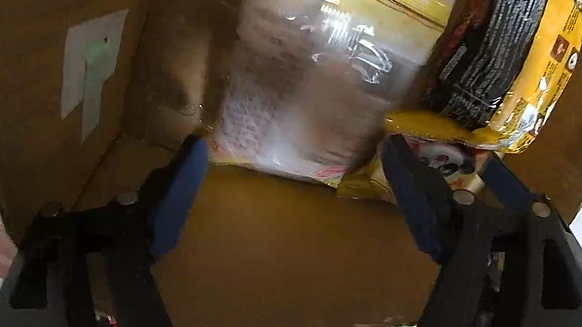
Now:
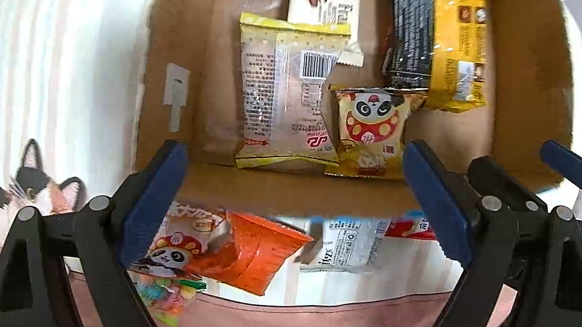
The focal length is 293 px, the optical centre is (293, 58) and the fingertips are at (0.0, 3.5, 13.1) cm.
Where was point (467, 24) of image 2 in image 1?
[556, 62]
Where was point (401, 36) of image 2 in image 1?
[491, 45]
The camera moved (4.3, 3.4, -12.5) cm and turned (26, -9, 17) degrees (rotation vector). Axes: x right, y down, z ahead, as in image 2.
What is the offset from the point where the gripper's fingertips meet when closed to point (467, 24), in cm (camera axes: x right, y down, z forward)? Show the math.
Same point in image 1: (556, 62)
Lens distortion: too large to triangulate
Estimated depth ≈ 23.4 cm
Right of the camera ≈ 16.0 cm
Down from the camera ≈ -3.2 cm
From the fingertips = (right, down, depth) - fingertips = (16.0, -3.2, 23.4) - (0.0, 3.5, 13.1) = (16.0, -6.7, 10.3) cm
Between the fingers? no
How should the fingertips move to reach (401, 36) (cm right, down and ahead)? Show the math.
Same point in image 1: (491, 45)
Lens distortion: too large to triangulate
Estimated depth ≈ 24.7 cm
Right of the camera ≈ 9.6 cm
Down from the camera ≈ -1.9 cm
From the fingertips = (right, down, depth) - fingertips = (9.6, -1.9, 24.7) - (0.0, 3.5, 13.1) = (9.6, -5.4, 11.6) cm
Between the fingers? no
